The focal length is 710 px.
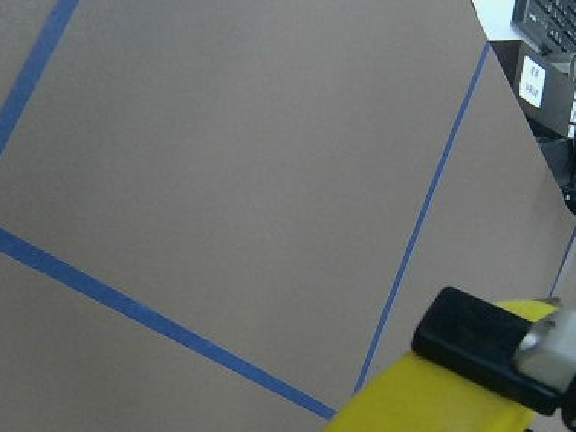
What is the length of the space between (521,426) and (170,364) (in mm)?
291

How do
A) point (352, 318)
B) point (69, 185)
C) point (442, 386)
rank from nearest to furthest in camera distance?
point (442, 386)
point (69, 185)
point (352, 318)

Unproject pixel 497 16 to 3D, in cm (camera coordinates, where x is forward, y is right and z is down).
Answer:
(96.5, 27.6, -26.4)

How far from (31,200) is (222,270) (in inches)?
5.81

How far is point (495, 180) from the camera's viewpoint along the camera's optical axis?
777mm

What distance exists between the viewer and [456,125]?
2.245 feet

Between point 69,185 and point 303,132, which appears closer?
point 69,185

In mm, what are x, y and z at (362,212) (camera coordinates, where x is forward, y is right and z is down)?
(579, 60, -2)

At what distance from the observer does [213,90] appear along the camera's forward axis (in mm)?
428

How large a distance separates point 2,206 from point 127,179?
7.5 centimetres

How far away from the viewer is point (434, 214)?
26.63 inches

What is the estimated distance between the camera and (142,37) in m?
0.382

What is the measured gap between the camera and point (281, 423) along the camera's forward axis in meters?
0.527

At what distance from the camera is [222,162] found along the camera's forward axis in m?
0.442

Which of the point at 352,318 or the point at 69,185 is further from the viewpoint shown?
the point at 352,318

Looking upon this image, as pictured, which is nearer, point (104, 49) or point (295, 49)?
point (104, 49)

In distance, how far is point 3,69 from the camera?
1.057ft

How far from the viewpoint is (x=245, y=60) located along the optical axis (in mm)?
447

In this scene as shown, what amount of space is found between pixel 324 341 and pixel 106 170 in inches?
10.08

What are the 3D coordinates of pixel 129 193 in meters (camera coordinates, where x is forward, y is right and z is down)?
(0.388, -0.088, -0.013)

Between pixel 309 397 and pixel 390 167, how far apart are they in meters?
0.202

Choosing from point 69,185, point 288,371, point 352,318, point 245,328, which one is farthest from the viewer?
point 352,318

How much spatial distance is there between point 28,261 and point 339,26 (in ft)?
0.953
